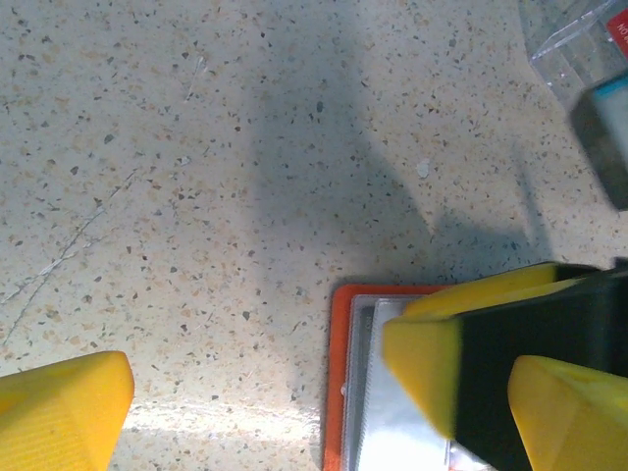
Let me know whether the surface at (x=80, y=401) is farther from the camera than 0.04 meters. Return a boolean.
true

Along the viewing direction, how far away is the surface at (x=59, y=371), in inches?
Approximately 3.1 inches.

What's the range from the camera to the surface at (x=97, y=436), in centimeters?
Estimated at 8.1 centimeters.

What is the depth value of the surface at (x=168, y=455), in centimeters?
That's 17.0 centimeters.

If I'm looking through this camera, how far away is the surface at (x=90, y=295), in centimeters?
Close to 16.0 centimeters.

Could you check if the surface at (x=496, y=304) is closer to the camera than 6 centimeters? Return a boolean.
false

